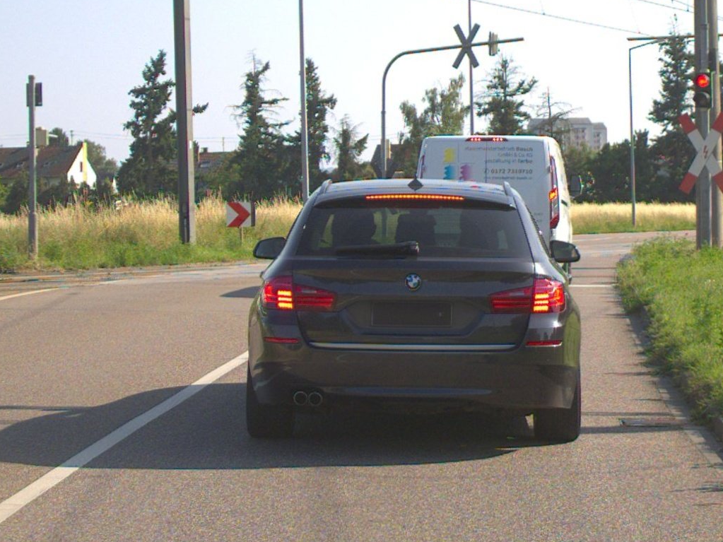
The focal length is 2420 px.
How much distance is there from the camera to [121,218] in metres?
48.3

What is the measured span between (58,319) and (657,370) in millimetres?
7487

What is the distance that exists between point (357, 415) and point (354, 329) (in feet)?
3.32

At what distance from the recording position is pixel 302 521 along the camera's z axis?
418 inches

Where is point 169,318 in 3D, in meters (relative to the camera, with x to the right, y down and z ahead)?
(-1.92, 0.47, 24.25)

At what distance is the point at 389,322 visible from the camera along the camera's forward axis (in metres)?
12.7

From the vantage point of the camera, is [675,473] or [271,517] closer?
[271,517]

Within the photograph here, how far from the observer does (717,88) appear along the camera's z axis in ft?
121

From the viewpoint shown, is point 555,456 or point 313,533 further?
point 555,456

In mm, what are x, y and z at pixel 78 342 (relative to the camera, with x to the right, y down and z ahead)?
(-2468, 621, 21158)

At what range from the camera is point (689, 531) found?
10282 mm

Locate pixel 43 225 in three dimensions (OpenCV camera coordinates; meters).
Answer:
(-5.97, -0.86, 45.42)

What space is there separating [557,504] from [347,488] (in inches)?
43.7

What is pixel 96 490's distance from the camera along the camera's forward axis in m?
11.6

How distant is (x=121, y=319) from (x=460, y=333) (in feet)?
39.6

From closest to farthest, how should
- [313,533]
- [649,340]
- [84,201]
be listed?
[313,533]
[649,340]
[84,201]

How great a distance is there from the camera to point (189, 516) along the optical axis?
1075 centimetres

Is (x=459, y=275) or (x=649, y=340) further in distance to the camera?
(x=649, y=340)

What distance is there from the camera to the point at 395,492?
11.7 metres

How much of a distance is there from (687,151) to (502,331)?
987 inches

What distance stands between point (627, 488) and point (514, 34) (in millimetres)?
55268

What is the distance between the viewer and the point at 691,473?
12359 millimetres

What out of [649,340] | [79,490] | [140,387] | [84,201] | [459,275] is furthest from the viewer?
[84,201]
